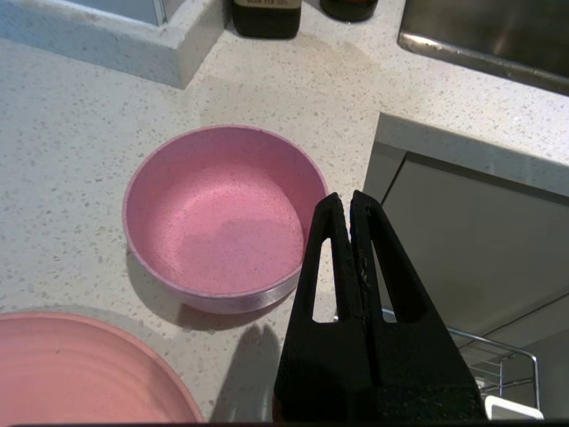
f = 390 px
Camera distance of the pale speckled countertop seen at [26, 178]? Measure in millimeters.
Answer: 296
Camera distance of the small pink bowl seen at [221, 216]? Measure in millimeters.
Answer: 281
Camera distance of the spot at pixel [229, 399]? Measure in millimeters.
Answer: 222
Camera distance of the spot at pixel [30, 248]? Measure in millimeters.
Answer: 266
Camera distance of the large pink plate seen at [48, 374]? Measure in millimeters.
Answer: 218
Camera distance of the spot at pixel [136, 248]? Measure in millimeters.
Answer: 209
